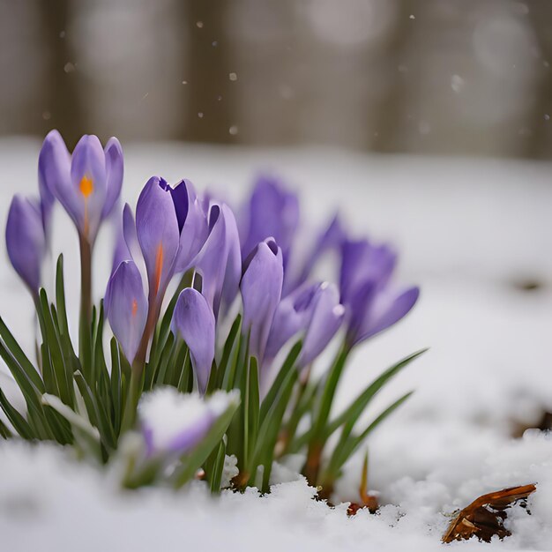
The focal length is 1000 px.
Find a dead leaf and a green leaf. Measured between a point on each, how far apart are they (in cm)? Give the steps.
Dead leaf: pixel (487, 515), depth ~ 31.8 cm
Green leaf: pixel (272, 428), depth ~ 31.4 cm
Gap across the image ~ 7.4 cm
Depth gap = 31.8 - 31.4 = 0.4 cm
Distance = sqrt(gap across the image**2 + depth gap**2) = sqrt(7.4**2 + 0.4**2) = 7.4 cm
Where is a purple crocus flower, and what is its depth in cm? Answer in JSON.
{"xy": [261, 294], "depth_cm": 29.2}
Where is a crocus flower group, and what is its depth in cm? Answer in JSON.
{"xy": [211, 261], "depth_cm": 29.1}
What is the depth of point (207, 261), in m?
0.292
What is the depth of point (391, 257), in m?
0.328
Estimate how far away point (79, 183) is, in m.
0.295
